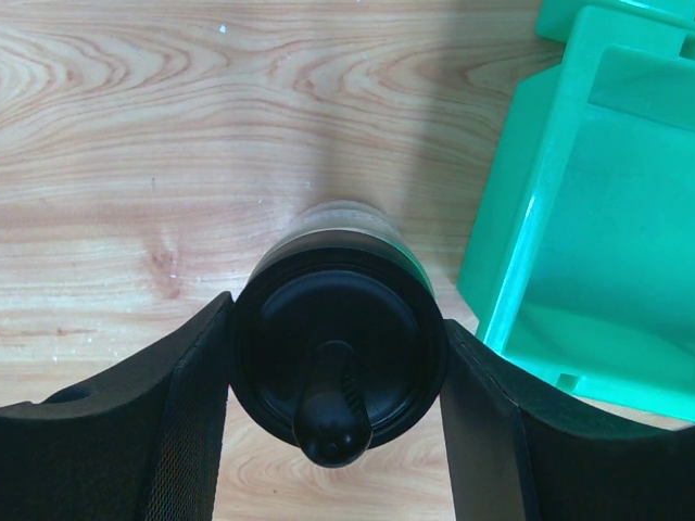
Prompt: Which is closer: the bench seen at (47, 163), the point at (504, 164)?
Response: the point at (504, 164)

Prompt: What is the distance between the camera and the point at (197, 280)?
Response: 239 millimeters

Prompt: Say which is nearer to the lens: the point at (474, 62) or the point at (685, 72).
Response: the point at (685, 72)

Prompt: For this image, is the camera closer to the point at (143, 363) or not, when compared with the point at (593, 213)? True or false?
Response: true

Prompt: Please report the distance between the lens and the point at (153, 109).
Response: 220 millimeters

